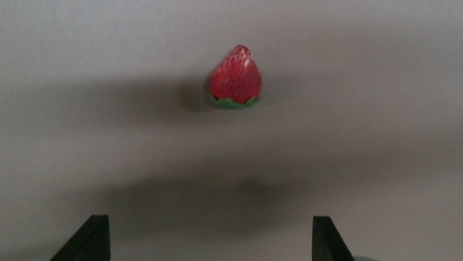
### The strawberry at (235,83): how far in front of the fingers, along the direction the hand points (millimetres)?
51 millimetres.

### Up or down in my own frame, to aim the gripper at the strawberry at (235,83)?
Shift up.

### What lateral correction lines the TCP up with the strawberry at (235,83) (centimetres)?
Probably 1.2 centimetres right.

